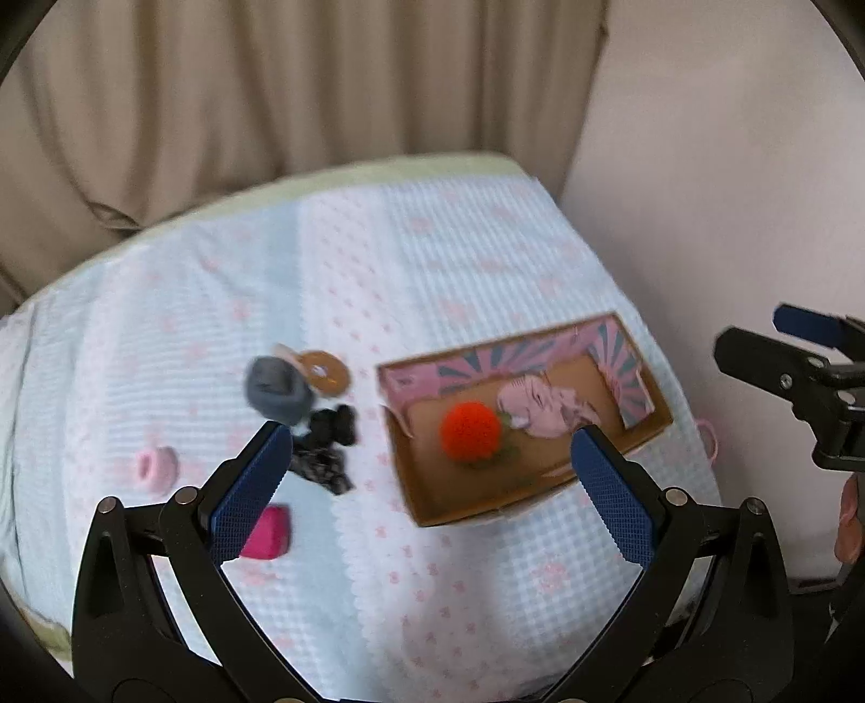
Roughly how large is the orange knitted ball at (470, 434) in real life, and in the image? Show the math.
Actual span ~ 6.8 cm
Edges: (470, 400), (470, 463)
Span in pixels = 463 - 400 = 63 px
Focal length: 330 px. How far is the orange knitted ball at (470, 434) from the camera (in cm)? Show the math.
Depth = focal length * actual span / span in pixels = 330 * 6.8 / 63 = 35.6 cm
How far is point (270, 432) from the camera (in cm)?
9.3
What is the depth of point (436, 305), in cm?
48.1
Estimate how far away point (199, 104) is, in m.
0.43
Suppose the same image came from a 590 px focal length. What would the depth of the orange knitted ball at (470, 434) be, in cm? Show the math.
Depth = focal length * actual span / span in pixels = 590 * 6.8 / 63 = 63.7 cm
